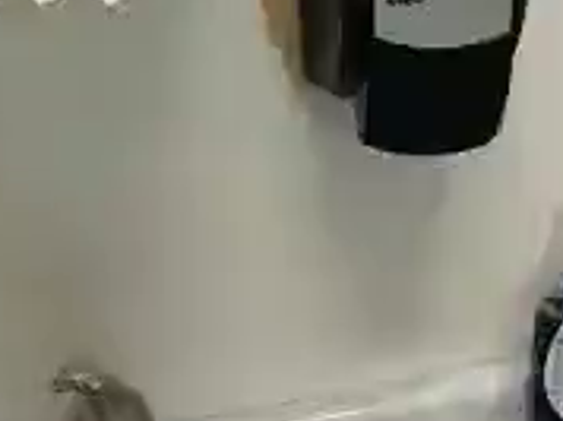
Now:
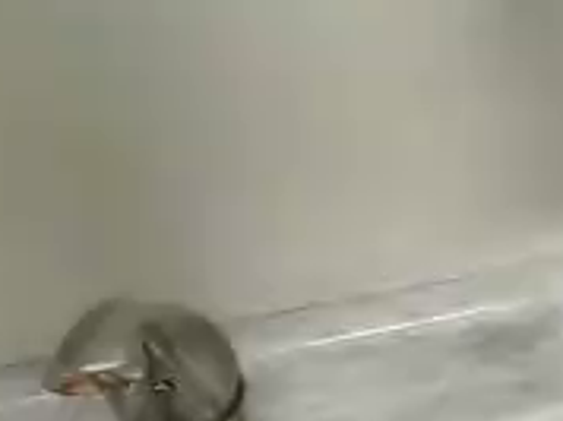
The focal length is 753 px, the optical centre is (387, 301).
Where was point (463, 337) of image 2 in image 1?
out of view
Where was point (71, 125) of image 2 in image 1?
[55, 284]
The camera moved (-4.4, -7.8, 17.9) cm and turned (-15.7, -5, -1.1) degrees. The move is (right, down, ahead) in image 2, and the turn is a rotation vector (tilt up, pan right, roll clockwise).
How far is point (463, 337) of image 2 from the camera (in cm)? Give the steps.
Same point in image 1: out of view, so can't triangulate
Depth ≈ 41.5 cm
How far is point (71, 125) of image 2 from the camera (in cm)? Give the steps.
Same point in image 1: (55, 284)
Lens distortion: small
With the camera's turn undone = (55, 284) rotated by (15.7, 5, 1.1) degrees = (120, 69)
Parallax in y = 69 − 125 = -56 px
Pixels from centre = 69 − 301 = -232 px
Depth = (focal length × move down − pixels from centre × move ahead) ÷ parallax = (753 × (-7.8) − (-232) × 17.9) ÷ (-56) = (-5873.4 − (-4152.8)) ÷ (-56) = -1720.6 ÷ (-56) = 30.7 cm
